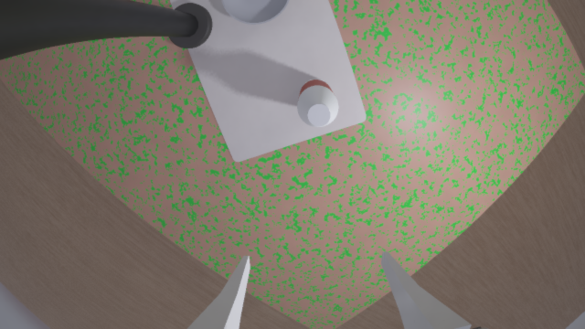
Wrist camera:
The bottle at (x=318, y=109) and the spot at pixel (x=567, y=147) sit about 2172 mm from each other.
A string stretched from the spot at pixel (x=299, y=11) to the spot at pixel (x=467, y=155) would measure 464 mm.
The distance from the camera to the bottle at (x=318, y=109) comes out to 385 mm.
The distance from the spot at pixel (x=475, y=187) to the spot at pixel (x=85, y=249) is 2627 mm.
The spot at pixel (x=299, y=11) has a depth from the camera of 502 mm.
